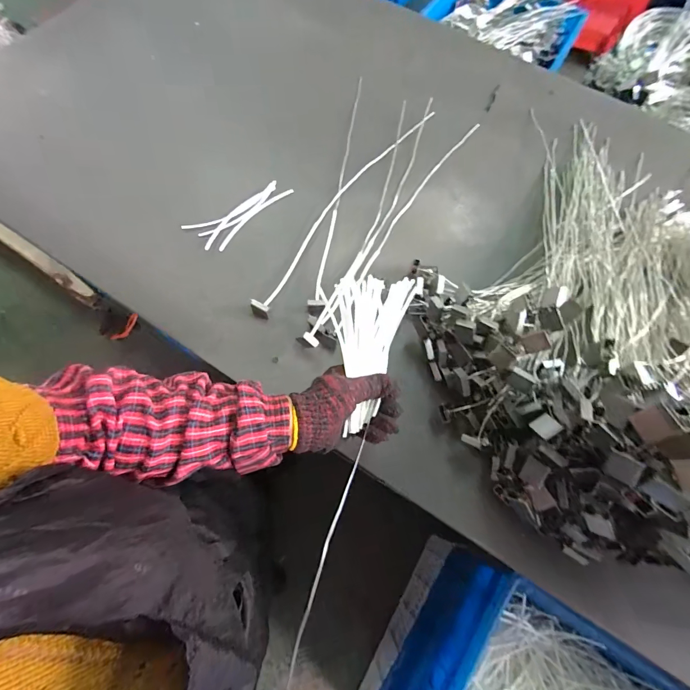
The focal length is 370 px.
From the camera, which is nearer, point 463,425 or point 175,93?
point 463,425

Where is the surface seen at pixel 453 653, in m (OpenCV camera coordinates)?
(0.192, 0.547, 0.661)

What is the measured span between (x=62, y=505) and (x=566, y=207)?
87.2 centimetres

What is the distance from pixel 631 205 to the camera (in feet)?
2.533

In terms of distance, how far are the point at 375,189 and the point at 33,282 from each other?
169.0 cm

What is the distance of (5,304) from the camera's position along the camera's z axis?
160.6 centimetres

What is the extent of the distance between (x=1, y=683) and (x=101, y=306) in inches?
56.35

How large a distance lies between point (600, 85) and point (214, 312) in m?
1.189

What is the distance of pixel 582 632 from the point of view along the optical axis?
2.145 feet

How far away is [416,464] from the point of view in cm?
57.2

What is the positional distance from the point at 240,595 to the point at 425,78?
1.061 meters

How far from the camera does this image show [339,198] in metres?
0.700

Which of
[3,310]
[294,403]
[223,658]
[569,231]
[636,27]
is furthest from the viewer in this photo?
[3,310]

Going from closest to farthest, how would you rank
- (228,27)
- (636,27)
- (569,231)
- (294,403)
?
(294,403) < (569,231) < (228,27) < (636,27)

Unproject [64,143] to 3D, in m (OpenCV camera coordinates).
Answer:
(-0.638, -0.460, 0.849)

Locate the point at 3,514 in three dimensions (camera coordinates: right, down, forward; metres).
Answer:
(-0.179, 0.089, 0.195)

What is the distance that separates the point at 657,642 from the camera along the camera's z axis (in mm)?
469

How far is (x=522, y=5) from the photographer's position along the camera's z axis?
1.260 metres

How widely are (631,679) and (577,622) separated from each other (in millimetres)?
165

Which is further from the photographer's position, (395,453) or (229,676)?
(395,453)

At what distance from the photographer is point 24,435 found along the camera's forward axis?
247 millimetres

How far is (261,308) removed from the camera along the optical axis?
60.5 centimetres
